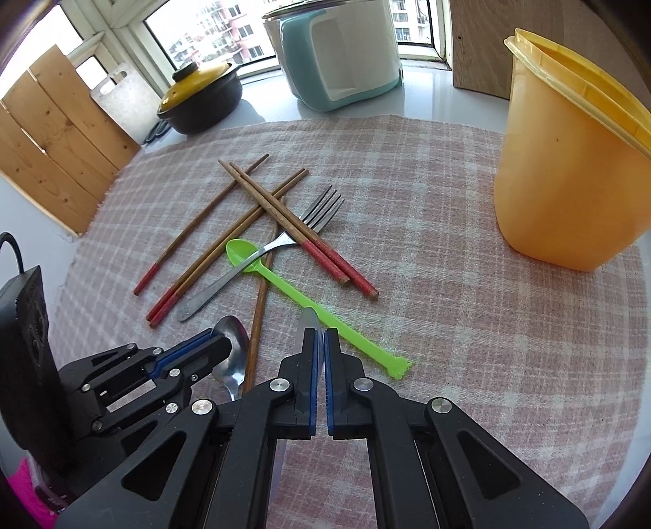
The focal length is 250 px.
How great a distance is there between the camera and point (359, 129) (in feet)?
0.797

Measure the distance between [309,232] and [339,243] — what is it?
0.025m

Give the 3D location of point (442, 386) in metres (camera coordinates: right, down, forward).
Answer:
(0.077, 0.073, 0.132)

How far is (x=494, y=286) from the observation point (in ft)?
0.479

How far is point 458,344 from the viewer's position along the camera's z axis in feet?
0.457

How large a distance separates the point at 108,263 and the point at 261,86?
1.376 ft

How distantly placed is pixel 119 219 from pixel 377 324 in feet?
1.428

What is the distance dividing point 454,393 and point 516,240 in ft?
0.381

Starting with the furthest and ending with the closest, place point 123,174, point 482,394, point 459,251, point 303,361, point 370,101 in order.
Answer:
1. point 123,174
2. point 370,101
3. point 459,251
4. point 482,394
5. point 303,361

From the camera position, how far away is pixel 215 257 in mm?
217

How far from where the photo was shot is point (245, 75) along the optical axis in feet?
1.374

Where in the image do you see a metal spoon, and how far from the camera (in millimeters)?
(236,346), 164 millimeters

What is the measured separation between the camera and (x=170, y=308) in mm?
210

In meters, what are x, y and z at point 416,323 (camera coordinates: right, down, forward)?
(0.062, 0.035, 0.153)

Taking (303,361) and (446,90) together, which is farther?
(446,90)

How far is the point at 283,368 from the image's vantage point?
0.090m

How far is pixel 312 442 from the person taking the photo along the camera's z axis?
13.7 centimetres

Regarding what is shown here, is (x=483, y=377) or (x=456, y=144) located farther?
(x=456, y=144)
